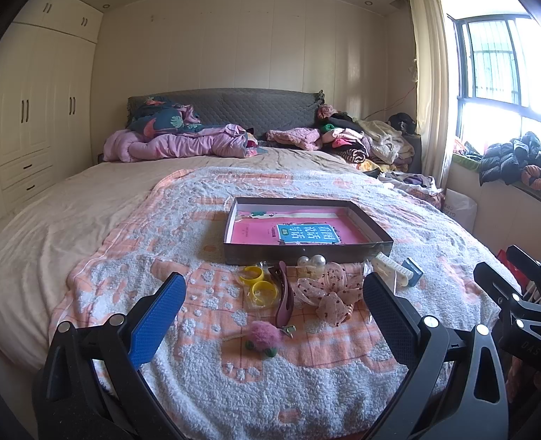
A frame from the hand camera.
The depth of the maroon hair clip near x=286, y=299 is 10.2 inches.
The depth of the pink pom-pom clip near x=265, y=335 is 8.0 inches.
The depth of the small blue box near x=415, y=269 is 11.8 inches.
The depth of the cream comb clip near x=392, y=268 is 11.8 inches.
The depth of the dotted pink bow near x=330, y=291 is 10.6 inches.
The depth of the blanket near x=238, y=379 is 7.1 inches.
